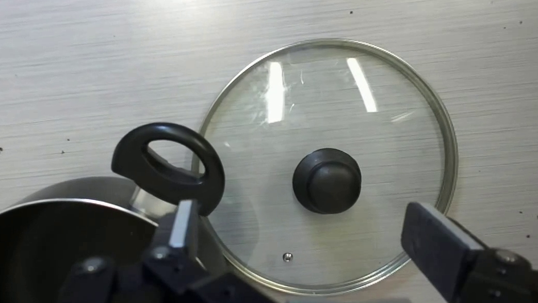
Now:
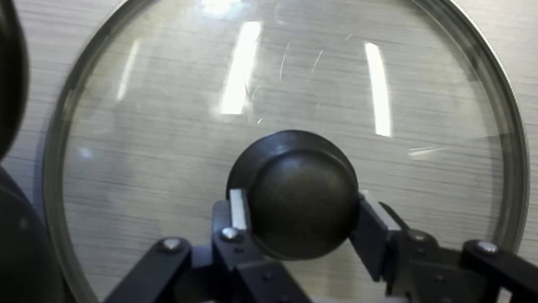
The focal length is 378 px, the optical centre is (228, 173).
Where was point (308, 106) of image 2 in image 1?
[324, 108]
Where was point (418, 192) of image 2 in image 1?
[397, 140]
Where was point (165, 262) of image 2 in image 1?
on the gripper
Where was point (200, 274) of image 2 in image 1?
on the gripper
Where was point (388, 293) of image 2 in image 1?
on the gripper
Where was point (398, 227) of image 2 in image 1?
on the gripper
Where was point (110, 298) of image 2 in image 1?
on the gripper
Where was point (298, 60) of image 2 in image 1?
[313, 84]
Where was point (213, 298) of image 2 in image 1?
on the gripper
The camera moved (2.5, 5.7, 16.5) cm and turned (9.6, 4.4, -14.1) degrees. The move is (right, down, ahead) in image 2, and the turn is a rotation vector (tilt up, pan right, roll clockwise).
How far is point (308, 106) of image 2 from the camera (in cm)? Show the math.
In image 1: (324, 108)
Lens distortion: small
With the camera's turn undone = (324, 108) rotated by (-9.6, -4.4, 14.1) degrees = (298, 193)
Parallax in y = 193 − 106 = 87 px
Pixels from centre = 193 − 173 = 20 px
Depth = (focal length × move down − pixels from centre × move ahead) / parallax = (378 × 5.7 − 20 × 16.5) / 87 = (2154.6 − 330) / 87 = 1824.6 / 87 = 21.0 cm
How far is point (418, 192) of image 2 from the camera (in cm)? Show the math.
In image 1: (397, 140)
Lens distortion: small
With the camera's turn undone = (397, 140) rotated by (-9.6, -4.4, 14.1) degrees = (360, 241)
Parallax in x = 360 − 418 = -58 px
Pixels from centre = 360 − 228 = 132 px
Depth = (focal length × move right − pixels from centre × move ahead) / parallax = (378 × 2.5 − 132 × 16.5) / (-58) = (945 − 2178) / (-58) = -1233 / (-58) = 21.3 cm
